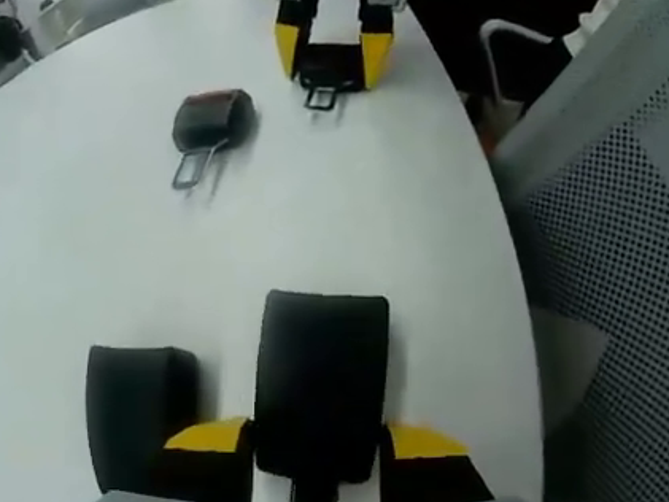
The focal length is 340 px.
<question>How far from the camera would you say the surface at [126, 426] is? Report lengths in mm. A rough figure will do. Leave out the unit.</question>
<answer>101</answer>
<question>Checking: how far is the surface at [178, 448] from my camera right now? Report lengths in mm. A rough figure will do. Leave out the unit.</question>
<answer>76</answer>
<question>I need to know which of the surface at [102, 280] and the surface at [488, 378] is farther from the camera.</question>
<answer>surface at [102, 280]</answer>
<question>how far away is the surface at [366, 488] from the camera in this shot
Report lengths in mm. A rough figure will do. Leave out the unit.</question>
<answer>117</answer>
